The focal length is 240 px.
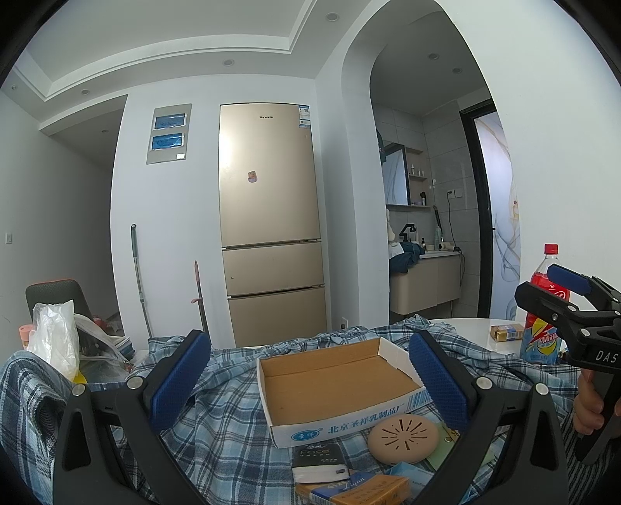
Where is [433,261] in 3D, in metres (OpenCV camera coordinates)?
(0.906, -0.006, 1.601)

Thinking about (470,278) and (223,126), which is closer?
(223,126)

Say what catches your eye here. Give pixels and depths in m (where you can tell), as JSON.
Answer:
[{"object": "open cardboard box", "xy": [334, 383], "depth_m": 0.356}, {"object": "small yellow pack", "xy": [507, 332], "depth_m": 0.375}, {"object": "desk", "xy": [472, 332], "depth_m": 0.466}, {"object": "dark tissue packet", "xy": [319, 462], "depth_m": 0.152}, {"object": "white plastic bag", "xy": [54, 338]}, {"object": "gold refrigerator", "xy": [268, 218], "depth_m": 1.191}]

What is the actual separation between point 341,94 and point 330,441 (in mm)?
1798

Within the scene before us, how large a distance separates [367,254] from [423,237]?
101.5 centimetres

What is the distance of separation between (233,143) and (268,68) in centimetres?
109.3

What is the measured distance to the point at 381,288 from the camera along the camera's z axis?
4.982 ft

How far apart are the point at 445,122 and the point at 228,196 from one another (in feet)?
7.182

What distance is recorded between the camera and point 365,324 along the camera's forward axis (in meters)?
1.505

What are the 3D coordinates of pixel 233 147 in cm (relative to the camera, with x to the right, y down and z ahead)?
(-40.8, -60.3, 110.3)

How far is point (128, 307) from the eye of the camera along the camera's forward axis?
1384 millimetres

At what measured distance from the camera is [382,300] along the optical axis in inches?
60.17

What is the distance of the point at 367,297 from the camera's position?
1492 mm

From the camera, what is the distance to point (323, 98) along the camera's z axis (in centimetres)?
162.8

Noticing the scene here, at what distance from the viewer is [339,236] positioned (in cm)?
166.4

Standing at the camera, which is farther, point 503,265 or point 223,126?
point 503,265

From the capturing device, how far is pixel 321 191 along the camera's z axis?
1828 millimetres

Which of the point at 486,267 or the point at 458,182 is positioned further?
the point at 458,182
